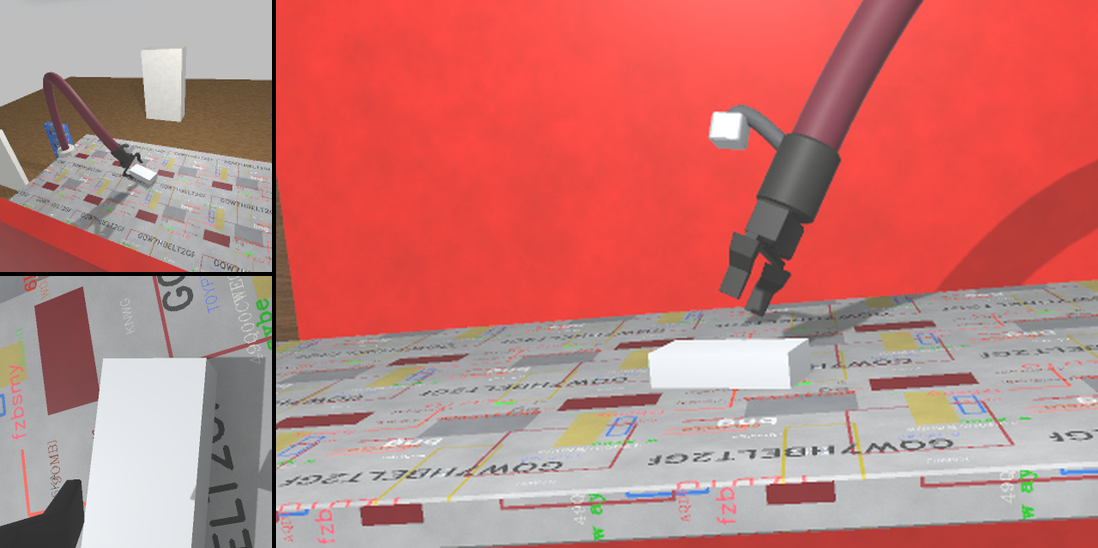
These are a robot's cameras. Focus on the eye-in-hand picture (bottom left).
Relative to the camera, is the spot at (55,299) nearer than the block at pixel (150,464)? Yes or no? No.
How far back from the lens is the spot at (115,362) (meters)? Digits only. 0.174
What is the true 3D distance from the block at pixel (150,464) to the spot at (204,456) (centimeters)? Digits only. 2.5
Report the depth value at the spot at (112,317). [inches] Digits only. 8.3
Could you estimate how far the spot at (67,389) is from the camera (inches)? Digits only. 8.5
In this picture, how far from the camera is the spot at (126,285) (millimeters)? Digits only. 210
